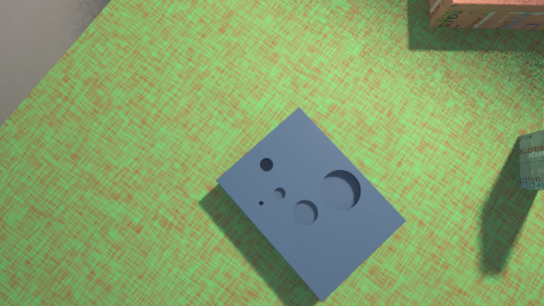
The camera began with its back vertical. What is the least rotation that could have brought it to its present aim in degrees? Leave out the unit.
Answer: 82
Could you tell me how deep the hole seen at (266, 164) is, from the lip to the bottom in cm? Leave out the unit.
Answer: 1.1
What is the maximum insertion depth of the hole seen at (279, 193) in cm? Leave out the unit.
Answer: 0.4
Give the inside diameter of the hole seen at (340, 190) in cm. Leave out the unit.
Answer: 4.2
